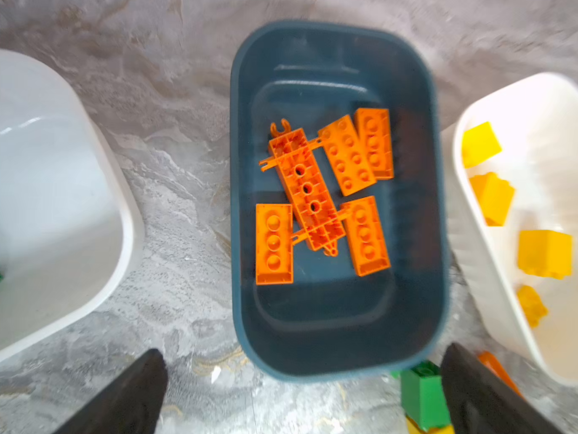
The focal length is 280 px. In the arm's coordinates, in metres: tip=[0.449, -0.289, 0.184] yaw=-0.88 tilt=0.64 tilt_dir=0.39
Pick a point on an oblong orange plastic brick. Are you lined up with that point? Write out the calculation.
Oblong orange plastic brick: pixel (371, 118)
Where the gripper would land, going straight down: (260, 291)
Gap right in the image ≈ 0.104 m
Gap up in the image ≈ 0.151 m
Image right, in the arm's axes = (cos(yaw), sin(yaw)) = (cos(-0.88), sin(-0.88)) = (0.637, -0.771)
Image up, in the arm's axes = (-sin(yaw), cos(yaw)) = (0.771, 0.637)
Move = gap right × image right + gap up × image up = 0.104 × (0.637, -0.771) + 0.151 × (0.771, 0.637) = (0.183, 0.016) m
Target = tip + move = (0.449, -0.289) + (0.183, 0.016) = (0.632, -0.273) m
Length of the move = √(0.183² + 0.016²) = 0.184 m
Lined up (within 0.02 m)? 0.184 ≥ 0.02, so no
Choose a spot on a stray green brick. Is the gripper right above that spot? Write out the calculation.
Stray green brick: pixel (421, 381)
Where the gripper would land, going straight down: (260, 291)
Gap right in the image ≈ 0.137 m
Gap up in the image ≈ -0.073 m
Image right, in the arm's axes = (cos(yaw), sin(yaw)) = (cos(-0.88), sin(-0.88)) = (0.637, -0.771)
Image up, in the arm's axes = (-sin(yaw), cos(yaw)) = (0.771, 0.637)
Move = gap right × image right + gap up × image up = 0.137 × (0.637, -0.771) + (-0.073) × (0.771, 0.637) = (0.031, -0.152) m
Target = tip + move = (0.449, -0.289) + (0.031, -0.152) = (0.480, -0.441) m
Length of the move = √(0.031² + (-0.152)²) = 0.155 m
Lined up (within 0.02 m)? 0.155 ≥ 0.02, so no
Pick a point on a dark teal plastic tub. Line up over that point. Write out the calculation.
Dark teal plastic tub: pixel (334, 325)
Where the gripper would land, going straight down: (260, 291)
Gap right in the image ≈ 0.068 m
Gap up in the image ≈ -0.031 m
Image right, in the arm's axes = (cos(yaw), sin(yaw)) = (cos(-0.88), sin(-0.88)) = (0.637, -0.771)
Image up, in the arm's axes = (-sin(yaw), cos(yaw)) = (0.771, 0.637)
Move = gap right × image right + gap up × image up = 0.068 × (0.637, -0.771) + (-0.031) × (0.771, 0.637) = (0.019, -0.072) m
Target = tip + move = (0.449, -0.289) + (0.019, -0.072) = (0.468, -0.361) m
Length of the move = √(0.019² + (-0.072)²) = 0.074 m
Lined up already (within 0.02 m)? 0.074 ≥ 0.02, so no
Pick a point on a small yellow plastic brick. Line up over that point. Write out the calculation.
Small yellow plastic brick: pixel (494, 191)
Where the gripper would land, going straight down: (260, 291)
Gap right in the image ≈ 0.220 m
Gap up in the image ≈ 0.083 m
Image right, in the arm's axes = (cos(yaw), sin(yaw)) = (cos(-0.88), sin(-0.88)) = (0.637, -0.771)
Image up, in the arm's axes = (-sin(yaw), cos(yaw)) = (0.771, 0.637)
Move = gap right × image right + gap up × image up = 0.220 × (0.637, -0.771) + 0.083 × (0.771, 0.637) = (0.204, -0.117) m
Target = tip + move = (0.449, -0.289) + (0.204, -0.117) = (0.653, -0.406) m
Length of the move = √(0.204² + (-0.117)²) = 0.235 m
Lined up already (within 0.02 m)? 0.235 ≥ 0.02, so no
